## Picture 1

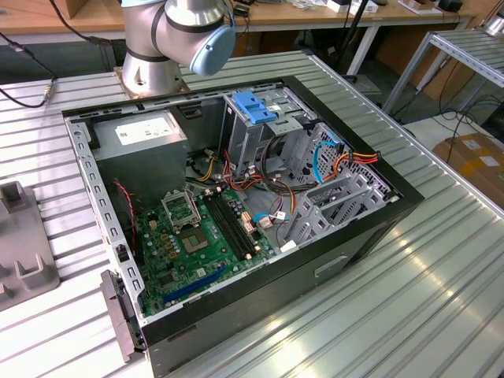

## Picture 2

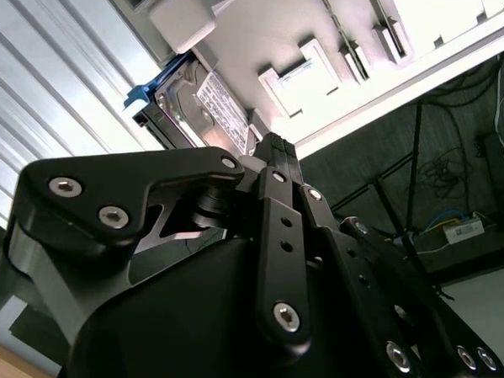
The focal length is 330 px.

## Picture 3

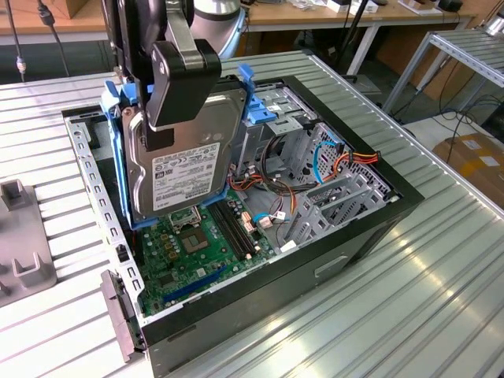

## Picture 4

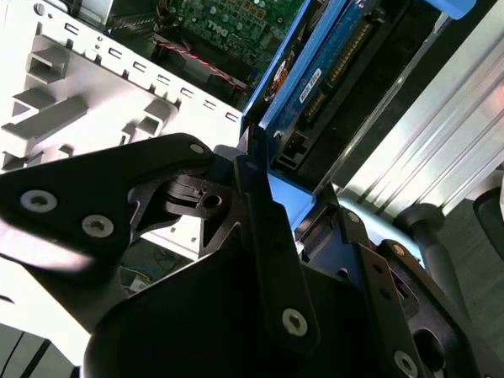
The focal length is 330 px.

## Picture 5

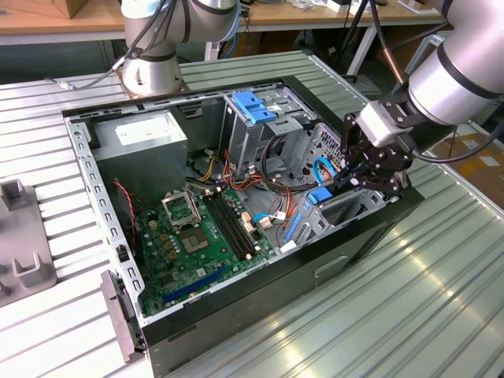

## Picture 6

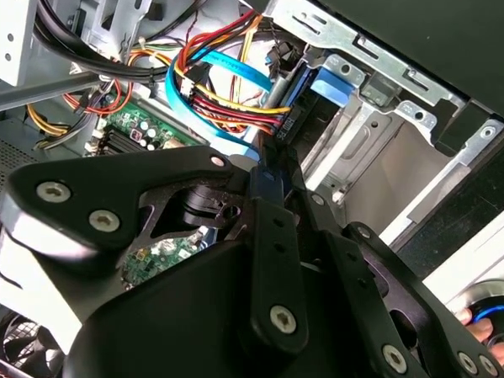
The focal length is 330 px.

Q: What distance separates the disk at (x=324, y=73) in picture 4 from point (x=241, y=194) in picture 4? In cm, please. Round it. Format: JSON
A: {"answer_cm": 6}
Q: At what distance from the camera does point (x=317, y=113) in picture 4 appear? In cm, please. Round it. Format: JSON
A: {"answer_cm": 13}
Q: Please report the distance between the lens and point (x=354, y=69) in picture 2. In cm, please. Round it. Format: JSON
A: {"answer_cm": 30}
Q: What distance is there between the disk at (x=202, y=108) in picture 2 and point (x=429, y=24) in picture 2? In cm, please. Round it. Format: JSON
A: {"answer_cm": 23}
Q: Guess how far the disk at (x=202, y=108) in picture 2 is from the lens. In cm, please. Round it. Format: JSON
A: {"answer_cm": 24}
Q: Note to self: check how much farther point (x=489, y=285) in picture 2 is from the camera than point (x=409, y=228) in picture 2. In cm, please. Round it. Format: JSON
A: {"answer_cm": 44}
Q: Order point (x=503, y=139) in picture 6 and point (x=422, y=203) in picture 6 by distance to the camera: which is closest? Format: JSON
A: {"answer": "point (x=503, y=139) in picture 6"}
